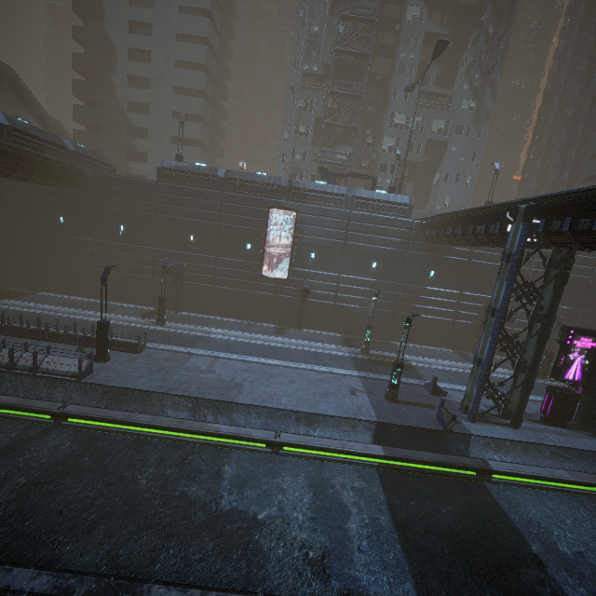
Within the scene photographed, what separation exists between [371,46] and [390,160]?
12816 mm

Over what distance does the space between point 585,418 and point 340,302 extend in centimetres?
1875

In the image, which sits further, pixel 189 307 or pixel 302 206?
pixel 189 307

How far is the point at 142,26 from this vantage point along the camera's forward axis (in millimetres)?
37750

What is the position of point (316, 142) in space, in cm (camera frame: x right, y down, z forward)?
(251, -2154, 4116)

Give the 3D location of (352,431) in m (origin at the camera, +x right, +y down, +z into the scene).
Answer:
(2.82, 6.92, 15.43)

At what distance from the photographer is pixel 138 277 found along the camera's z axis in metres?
29.0

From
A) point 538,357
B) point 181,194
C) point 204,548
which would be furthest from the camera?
point 181,194

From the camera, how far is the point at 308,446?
13695 mm

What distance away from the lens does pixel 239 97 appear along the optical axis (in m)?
68.2

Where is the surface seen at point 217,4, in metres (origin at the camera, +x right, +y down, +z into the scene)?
(-10.80, -39.38, 39.94)

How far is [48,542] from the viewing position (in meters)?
8.88

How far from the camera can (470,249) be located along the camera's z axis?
93.8ft

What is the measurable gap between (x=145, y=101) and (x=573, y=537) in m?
54.1

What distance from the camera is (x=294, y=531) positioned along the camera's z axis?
10.3 meters

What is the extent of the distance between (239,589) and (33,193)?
34787 millimetres

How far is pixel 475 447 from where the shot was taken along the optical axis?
613 inches

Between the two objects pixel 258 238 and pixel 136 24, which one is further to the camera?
pixel 136 24

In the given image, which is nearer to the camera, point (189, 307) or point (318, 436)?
point (318, 436)

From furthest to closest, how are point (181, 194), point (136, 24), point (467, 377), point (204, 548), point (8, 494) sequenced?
point (136, 24), point (181, 194), point (467, 377), point (8, 494), point (204, 548)

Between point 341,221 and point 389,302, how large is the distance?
9.18 meters

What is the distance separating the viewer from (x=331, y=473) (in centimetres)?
1313

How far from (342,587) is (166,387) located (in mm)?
11592
